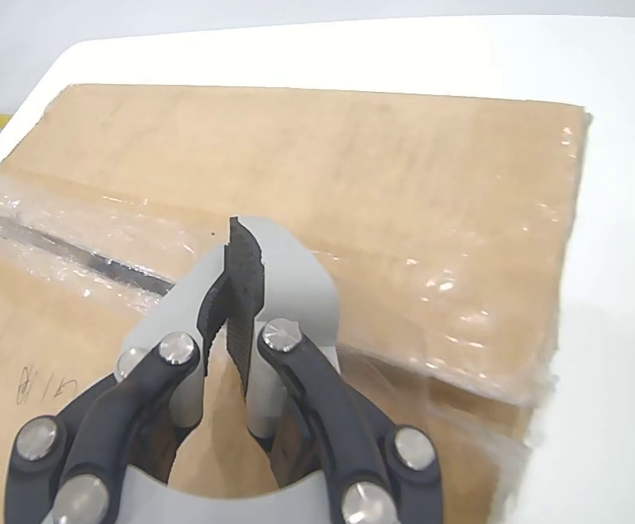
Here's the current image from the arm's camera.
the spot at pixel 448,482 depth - 114 millimetres
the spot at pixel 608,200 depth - 306 millimetres
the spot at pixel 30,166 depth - 209 millimetres
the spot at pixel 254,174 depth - 167 millimetres
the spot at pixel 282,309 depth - 95 millimetres
